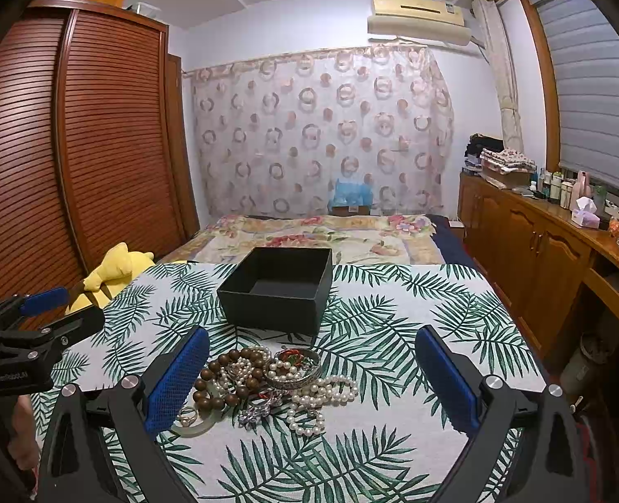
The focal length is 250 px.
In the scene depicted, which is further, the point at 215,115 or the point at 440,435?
the point at 215,115

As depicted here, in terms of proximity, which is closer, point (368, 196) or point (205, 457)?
point (205, 457)

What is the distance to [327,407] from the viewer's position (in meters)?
0.208

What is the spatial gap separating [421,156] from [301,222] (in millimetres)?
1217

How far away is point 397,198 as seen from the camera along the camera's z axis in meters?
2.063

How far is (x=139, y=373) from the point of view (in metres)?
0.240

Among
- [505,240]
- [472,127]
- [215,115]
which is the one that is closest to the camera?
[505,240]

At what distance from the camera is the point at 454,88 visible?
1556 millimetres

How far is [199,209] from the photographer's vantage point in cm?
241.2

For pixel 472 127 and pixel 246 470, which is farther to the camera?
pixel 472 127

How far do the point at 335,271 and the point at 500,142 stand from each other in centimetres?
201.3

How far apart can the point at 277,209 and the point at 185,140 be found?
1.171m

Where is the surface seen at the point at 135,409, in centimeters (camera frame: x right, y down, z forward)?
(-5.0, 4.4, 4.9)

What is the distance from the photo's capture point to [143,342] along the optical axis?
292 mm

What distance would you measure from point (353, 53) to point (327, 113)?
2.013 feet

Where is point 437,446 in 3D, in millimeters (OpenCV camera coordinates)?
(110, 167, 148)

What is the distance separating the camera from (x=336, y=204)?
2.099 meters

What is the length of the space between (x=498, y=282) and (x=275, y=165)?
78.32 inches

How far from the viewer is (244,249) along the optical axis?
50.37 inches

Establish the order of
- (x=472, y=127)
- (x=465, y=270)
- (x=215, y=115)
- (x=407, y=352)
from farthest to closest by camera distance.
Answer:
(x=215, y=115) → (x=472, y=127) → (x=465, y=270) → (x=407, y=352)

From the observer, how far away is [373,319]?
314mm

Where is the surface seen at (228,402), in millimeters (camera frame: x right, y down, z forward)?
(-78, 144, 203)

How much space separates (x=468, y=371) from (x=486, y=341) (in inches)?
9.93
